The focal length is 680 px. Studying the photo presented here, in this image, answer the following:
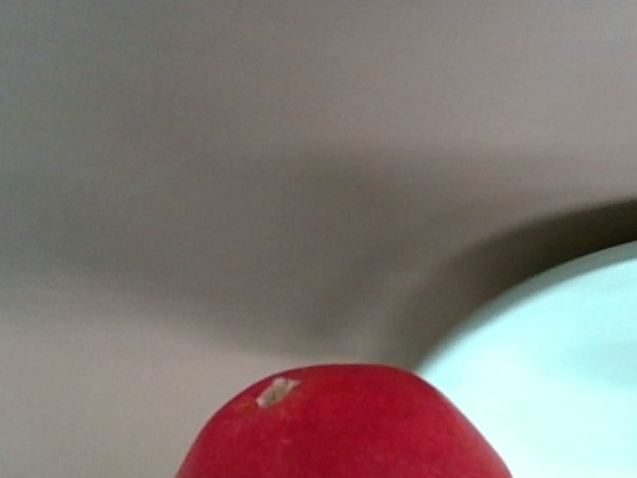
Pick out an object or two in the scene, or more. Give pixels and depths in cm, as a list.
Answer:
- pale green plate (615, 391): 23.7 cm

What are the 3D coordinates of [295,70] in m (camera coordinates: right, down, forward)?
(-0.006, -0.047, 0.193)

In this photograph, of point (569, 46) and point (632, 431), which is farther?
point (632, 431)

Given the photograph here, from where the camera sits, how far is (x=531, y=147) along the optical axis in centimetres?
19.2

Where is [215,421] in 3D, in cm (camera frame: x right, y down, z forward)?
(-2.0, 3.6, 13.5)

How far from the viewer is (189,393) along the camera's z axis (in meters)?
0.299

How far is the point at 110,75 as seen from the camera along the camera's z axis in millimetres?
207

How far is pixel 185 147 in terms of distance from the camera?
0.714 feet

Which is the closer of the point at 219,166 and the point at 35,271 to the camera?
the point at 219,166

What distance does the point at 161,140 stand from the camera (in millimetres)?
218

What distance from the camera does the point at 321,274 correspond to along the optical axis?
0.785 ft

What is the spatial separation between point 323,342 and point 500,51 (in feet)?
0.431

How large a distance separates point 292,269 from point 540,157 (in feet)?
0.309

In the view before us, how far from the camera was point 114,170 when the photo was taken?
0.751ft

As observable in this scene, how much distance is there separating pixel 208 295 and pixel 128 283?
0.031 metres

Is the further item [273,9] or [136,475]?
[136,475]

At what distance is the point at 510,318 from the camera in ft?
0.712

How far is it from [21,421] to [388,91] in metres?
0.254
